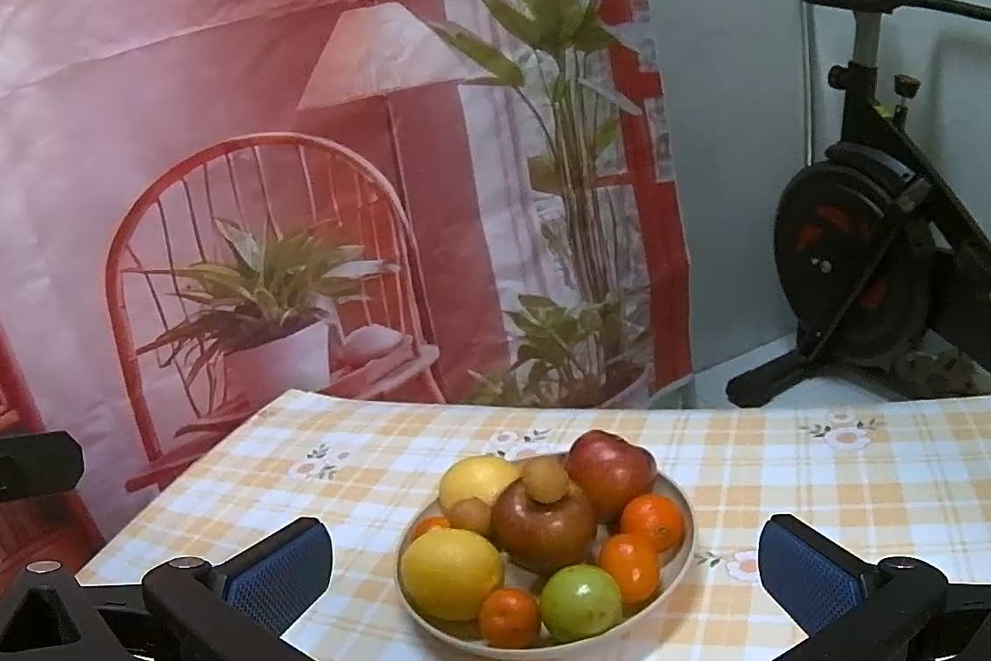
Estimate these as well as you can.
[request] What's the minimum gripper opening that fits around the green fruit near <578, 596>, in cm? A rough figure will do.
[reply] ~4 centimeters
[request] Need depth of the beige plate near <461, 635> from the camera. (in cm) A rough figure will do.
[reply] ~37 centimeters
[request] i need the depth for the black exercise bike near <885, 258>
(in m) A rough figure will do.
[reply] ~1.22 meters
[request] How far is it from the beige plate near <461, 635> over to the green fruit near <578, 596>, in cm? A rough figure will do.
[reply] ~8 centimeters
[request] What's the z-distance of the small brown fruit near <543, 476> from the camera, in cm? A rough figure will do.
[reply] ~38 centimeters
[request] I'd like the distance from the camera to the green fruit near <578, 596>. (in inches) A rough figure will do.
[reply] ~13 inches
